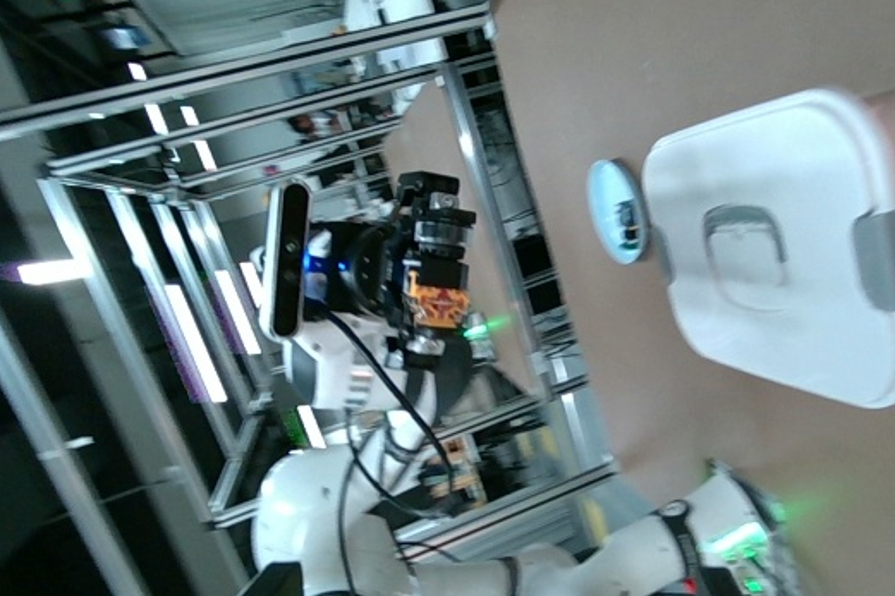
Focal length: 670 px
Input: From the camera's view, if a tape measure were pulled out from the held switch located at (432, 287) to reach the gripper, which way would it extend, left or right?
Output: right
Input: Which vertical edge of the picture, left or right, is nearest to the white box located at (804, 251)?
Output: right
